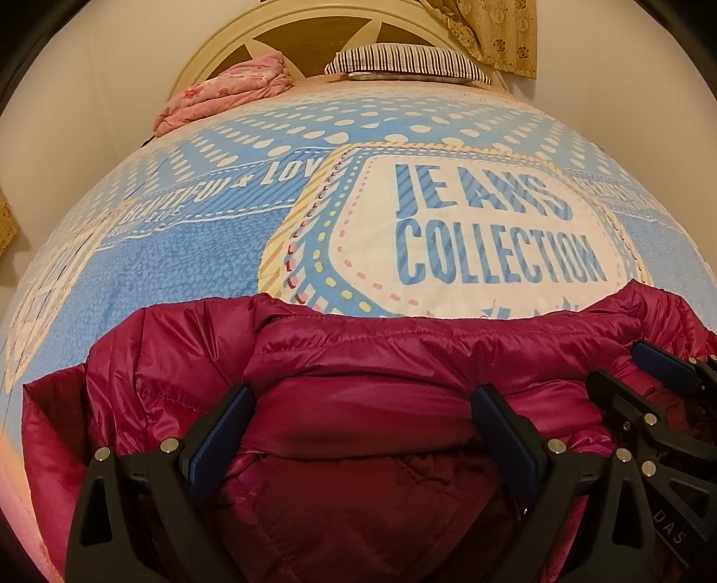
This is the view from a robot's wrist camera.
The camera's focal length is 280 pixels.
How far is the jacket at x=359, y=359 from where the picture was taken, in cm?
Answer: 10.1 cm
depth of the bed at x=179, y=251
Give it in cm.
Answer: 18.5 cm
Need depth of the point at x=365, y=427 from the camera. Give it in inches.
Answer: 3.6 in
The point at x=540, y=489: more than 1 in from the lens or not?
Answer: yes
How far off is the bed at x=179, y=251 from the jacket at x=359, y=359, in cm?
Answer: 18.0 cm
